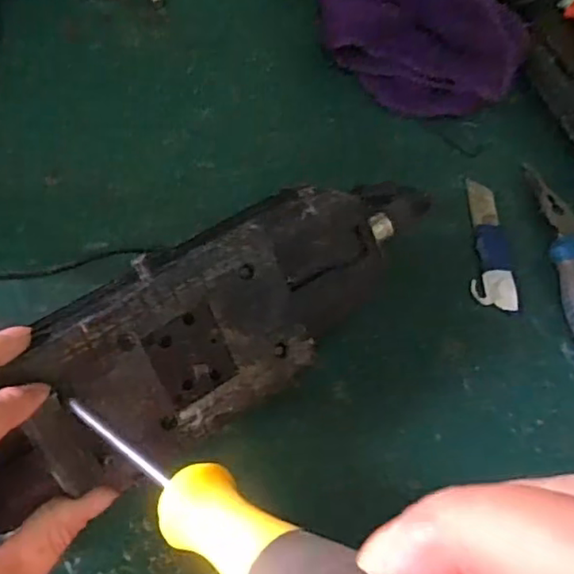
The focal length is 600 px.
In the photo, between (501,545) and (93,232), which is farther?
(93,232)

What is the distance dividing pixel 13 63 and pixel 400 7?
0.969 ft

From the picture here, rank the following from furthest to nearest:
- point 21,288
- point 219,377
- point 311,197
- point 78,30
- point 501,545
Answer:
point 78,30, point 21,288, point 311,197, point 219,377, point 501,545

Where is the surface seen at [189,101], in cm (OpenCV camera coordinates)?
(-7.2, -13.7, 44.0)

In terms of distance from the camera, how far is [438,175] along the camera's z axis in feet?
1.43

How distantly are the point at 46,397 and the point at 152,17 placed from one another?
14.67 inches

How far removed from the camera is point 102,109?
1.404ft

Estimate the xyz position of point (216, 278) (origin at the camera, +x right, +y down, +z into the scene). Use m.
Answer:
(-0.033, -0.004, 0.277)

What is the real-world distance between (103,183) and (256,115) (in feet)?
0.40

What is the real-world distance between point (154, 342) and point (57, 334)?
0.04 meters

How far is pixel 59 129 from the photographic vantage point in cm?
41.2

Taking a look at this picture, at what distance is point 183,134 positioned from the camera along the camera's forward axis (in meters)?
0.42

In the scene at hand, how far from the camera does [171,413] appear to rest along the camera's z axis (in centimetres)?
27.4

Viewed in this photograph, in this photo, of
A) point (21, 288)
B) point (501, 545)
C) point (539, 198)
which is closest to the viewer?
point (501, 545)

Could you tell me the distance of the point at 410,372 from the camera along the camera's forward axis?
0.35 m

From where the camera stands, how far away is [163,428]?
27.2 centimetres

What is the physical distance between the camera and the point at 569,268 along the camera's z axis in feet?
1.28

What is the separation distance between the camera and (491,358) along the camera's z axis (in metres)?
0.37

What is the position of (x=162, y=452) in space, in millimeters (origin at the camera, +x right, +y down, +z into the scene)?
(-57, 76, 273)

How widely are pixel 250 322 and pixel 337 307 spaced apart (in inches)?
2.44

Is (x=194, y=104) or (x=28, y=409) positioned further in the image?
(x=194, y=104)

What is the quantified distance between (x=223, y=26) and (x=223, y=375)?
0.33 metres
